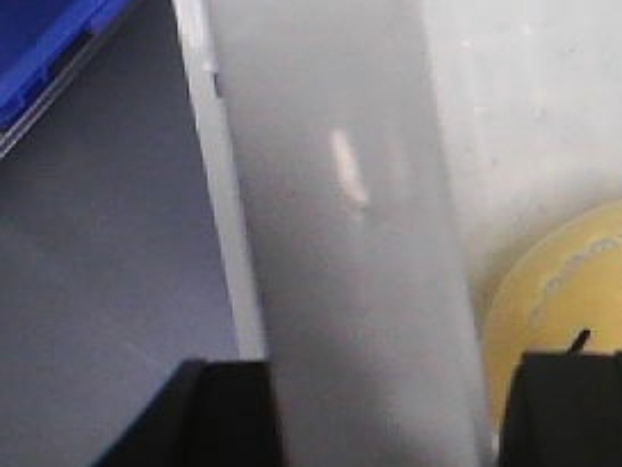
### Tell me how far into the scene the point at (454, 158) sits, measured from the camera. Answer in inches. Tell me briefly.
Along the camera's viewing axis, the point at (454, 158) is 12.1 in out.

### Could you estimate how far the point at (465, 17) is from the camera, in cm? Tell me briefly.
The point at (465, 17) lies at roughly 30.4 cm from the camera.

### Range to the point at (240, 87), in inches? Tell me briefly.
The point at (240, 87) appears at a camera distance of 2.9 in.

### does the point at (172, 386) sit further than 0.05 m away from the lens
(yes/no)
Yes

